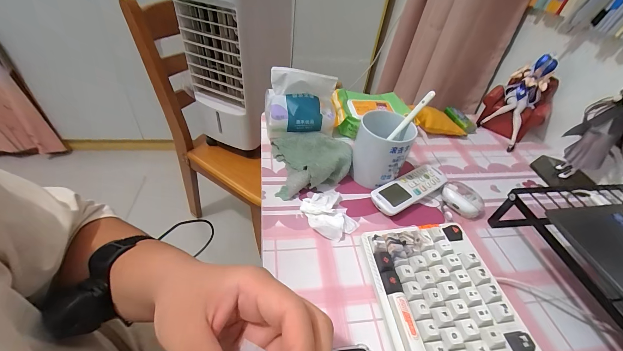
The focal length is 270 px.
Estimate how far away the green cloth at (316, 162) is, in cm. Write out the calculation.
Edge pixels: (272, 155), (352, 155)
Actual span across the line of sight ≈ 13.0 cm
Span in pixels = 352 - 272 = 80 px
Depth = focal length × actual span / span in pixels = 270 × 13.0 / 80 = 43.9 cm
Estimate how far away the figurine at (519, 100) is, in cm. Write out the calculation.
Edge pixels: (549, 53), (507, 151)
Actual span across the line of sight ≈ 21.4 cm
Span in pixels = √((549 - 507)² + (151 - 53)²) = 107 px
Depth = focal length × actual span / span in pixels = 270 × 21.4 / 107 = 54.0 cm
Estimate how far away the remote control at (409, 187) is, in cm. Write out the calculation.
Edge pixels: (375, 206), (442, 172)
Actual span across the line of sight ≈ 11.6 cm
Span in pixels = √((442 - 375)² + (206 - 172)²) = 75 px
Depth = focal length × actual span / span in pixels = 270 × 11.6 / 75 = 41.8 cm
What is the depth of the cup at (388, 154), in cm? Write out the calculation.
Edge pixels: (396, 113), (362, 186)
Actual span across the line of sight ≈ 12.6 cm
Span in pixels = √((396 - 362)² + (186 - 113)²) = 81 px
Depth = focal length × actual span / span in pixels = 270 × 12.6 / 81 = 42.0 cm
